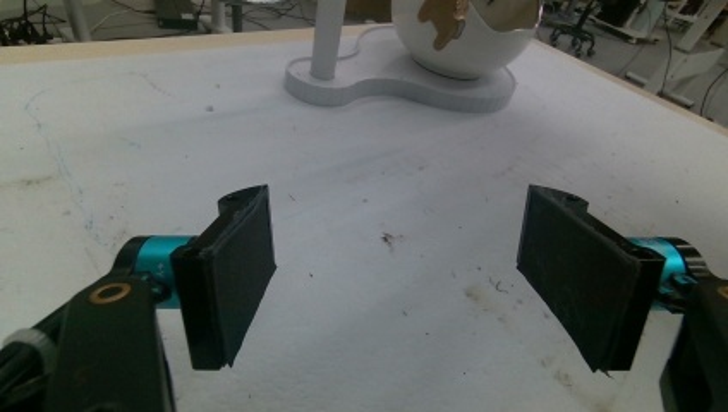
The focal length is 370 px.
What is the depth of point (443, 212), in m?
0.23
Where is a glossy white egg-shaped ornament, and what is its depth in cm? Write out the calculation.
Pixel: (464, 33)
Edges: (399, 39), (531, 39)
Apparent size = 531 - 399 = 132 px
Actual size ≈ 11.6 cm
Distance = focal length × actual size / apparent size = 370 × 11.6 / 132 = 32.5 cm
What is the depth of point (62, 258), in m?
0.15
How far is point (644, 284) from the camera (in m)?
0.07
